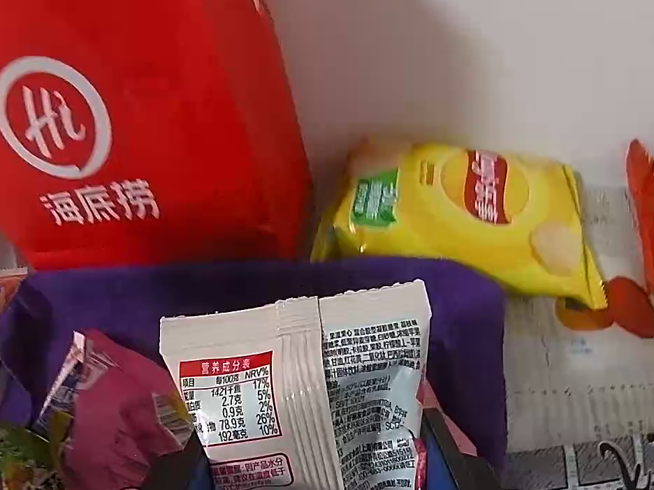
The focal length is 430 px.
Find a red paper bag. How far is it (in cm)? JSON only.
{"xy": [94, 63], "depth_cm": 15.7}
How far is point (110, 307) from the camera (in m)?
0.28
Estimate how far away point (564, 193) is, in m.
0.26
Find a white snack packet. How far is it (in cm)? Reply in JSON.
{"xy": [307, 435], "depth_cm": 9.4}
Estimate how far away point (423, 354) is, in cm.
9.9
